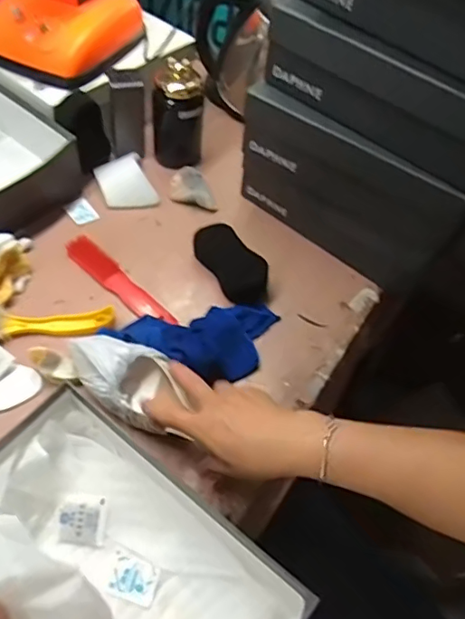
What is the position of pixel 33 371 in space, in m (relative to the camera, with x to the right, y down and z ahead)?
(-0.230, 0.071, 0.623)

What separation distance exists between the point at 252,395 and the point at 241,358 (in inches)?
5.67

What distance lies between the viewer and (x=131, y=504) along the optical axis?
0.53 metres

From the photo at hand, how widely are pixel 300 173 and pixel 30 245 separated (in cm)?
37.5

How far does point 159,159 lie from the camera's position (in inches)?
33.58

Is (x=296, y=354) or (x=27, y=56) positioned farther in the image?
(x=27, y=56)

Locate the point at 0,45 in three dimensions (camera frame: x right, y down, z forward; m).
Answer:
(-0.334, -0.380, 0.759)

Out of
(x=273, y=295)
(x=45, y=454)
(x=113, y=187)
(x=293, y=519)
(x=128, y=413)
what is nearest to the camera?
(x=45, y=454)

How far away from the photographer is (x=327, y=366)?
0.67 m

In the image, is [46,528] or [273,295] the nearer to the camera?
[46,528]

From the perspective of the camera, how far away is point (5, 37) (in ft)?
2.48

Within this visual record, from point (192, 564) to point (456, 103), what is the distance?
19.97 inches

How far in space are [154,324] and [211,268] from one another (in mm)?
128

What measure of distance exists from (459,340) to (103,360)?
2.639 feet

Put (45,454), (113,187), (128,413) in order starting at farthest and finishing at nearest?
(113,187) > (128,413) > (45,454)

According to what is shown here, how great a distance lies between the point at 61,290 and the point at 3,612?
0.46m

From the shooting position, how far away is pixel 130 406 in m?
0.58

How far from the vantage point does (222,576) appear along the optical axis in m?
0.50

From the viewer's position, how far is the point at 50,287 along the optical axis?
0.70 meters

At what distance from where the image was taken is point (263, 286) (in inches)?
27.98

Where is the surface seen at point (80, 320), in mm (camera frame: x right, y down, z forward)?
(-186, 14, 660)

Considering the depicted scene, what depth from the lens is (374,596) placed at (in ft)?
1.96

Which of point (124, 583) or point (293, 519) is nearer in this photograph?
point (124, 583)
